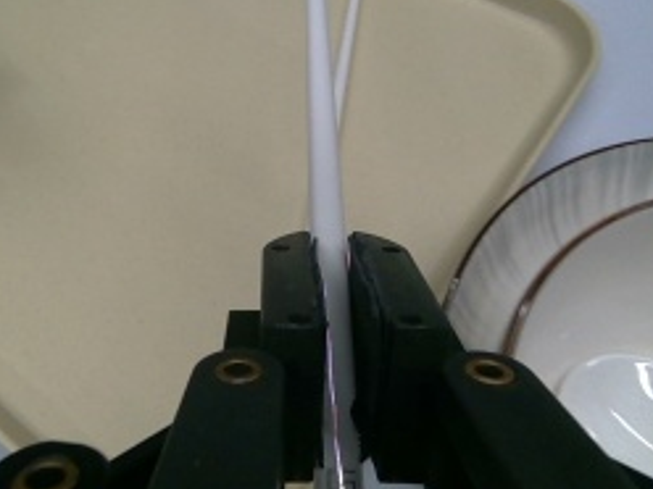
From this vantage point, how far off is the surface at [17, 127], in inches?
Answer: Maybe 10.7 inches.
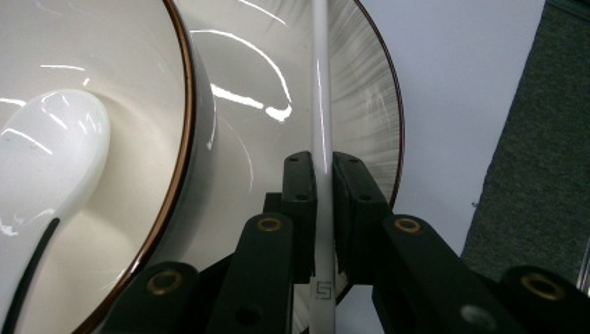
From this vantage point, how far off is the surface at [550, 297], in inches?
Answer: Maybe 2.1 inches.
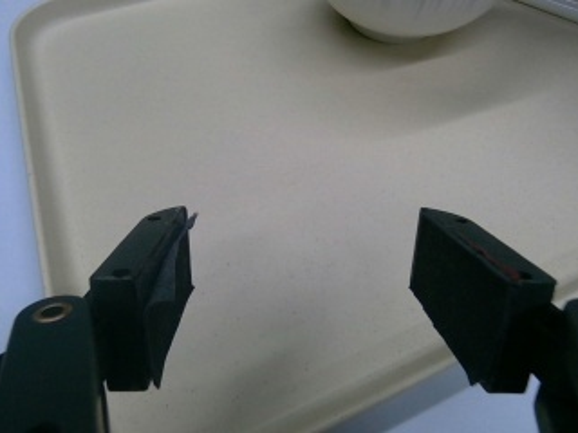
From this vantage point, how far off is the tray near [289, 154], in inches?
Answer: Maybe 8.9 inches.
